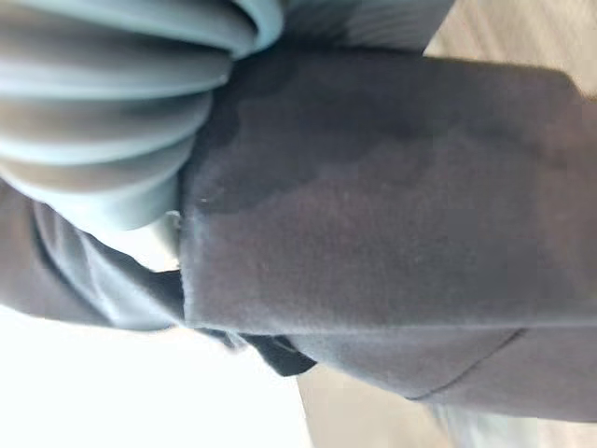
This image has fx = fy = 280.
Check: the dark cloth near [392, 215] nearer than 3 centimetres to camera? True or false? False
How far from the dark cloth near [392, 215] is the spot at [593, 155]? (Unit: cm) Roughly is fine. 8 centimetres
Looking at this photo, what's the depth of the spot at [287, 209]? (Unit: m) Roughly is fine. 0.06 metres
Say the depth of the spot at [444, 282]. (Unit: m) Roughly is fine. 0.07 metres
